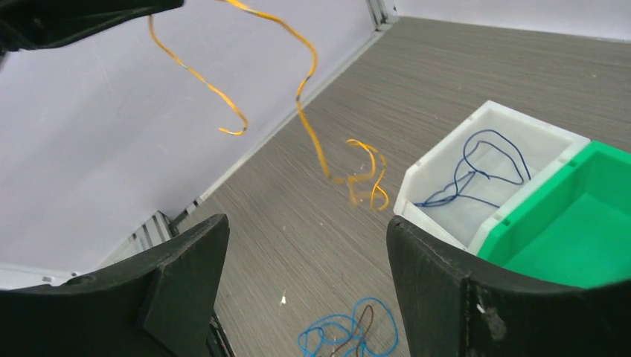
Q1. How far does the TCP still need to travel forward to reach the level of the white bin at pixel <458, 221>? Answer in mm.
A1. Approximately 144 mm.

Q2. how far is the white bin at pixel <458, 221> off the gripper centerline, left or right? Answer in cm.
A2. For the white bin at pixel <458, 221>: 19.3 cm right.

